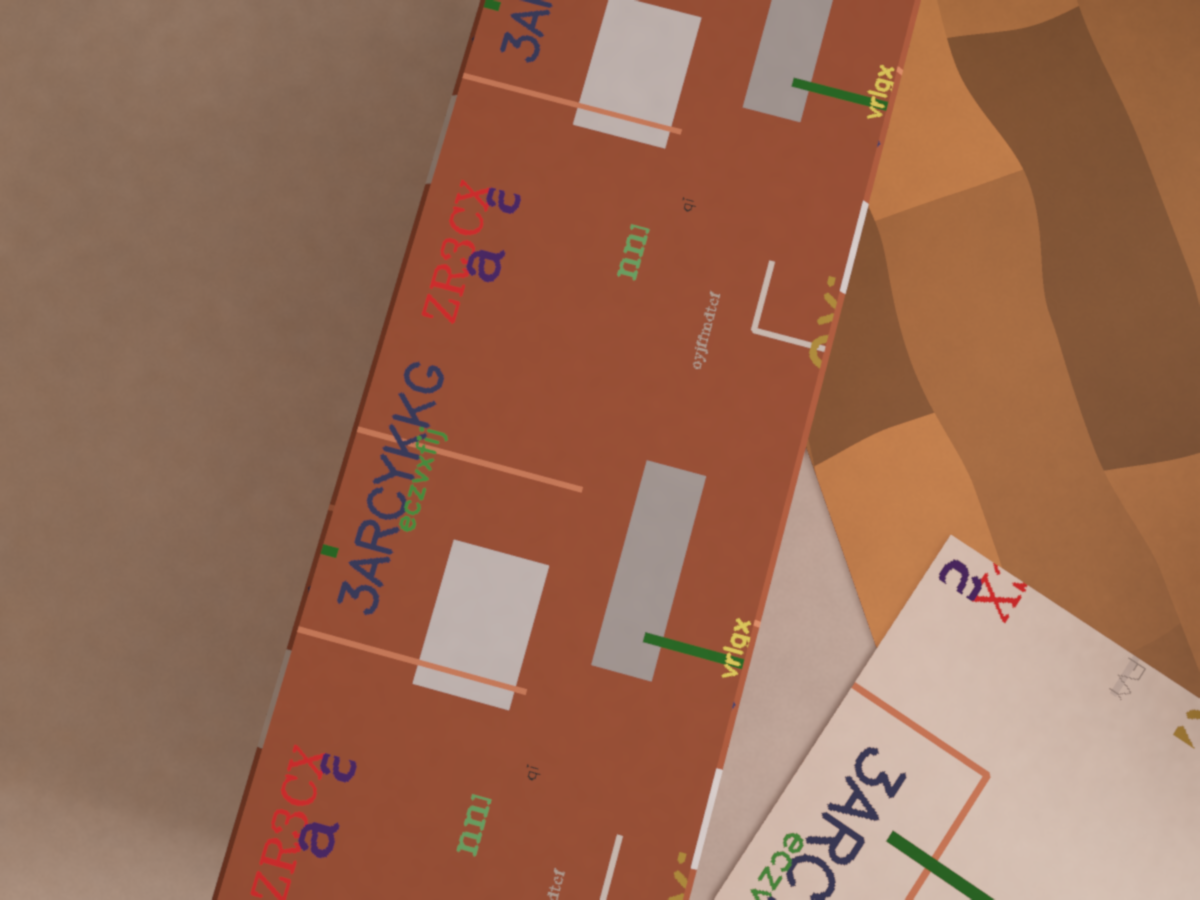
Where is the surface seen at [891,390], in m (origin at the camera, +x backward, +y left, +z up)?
(-0.368, -0.063, 0.013)

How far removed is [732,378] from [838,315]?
1.5cm

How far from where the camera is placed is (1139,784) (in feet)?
1.165

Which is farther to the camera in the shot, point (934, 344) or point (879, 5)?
point (934, 344)

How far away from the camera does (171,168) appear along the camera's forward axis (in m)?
0.377

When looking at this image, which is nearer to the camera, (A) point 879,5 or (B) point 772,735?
(A) point 879,5

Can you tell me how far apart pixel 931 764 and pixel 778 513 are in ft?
0.555

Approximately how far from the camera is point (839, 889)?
1.155ft

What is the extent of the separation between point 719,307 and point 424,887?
0.077 meters

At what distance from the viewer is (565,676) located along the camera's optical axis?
0.660 feet

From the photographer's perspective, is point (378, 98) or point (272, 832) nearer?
point (272, 832)

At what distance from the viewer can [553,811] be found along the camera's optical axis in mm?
199

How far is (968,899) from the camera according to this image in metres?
0.352

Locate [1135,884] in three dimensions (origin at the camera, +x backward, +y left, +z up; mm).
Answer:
(-352, -110, -89)

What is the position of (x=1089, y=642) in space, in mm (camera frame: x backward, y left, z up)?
(-360, -103, -40)

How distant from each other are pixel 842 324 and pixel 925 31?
0.069 meters

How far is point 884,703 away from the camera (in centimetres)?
35.8

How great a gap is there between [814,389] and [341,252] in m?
0.190

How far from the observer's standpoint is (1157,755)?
1.168 ft

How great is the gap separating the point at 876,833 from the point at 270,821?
0.608ft

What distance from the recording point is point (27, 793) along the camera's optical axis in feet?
1.170
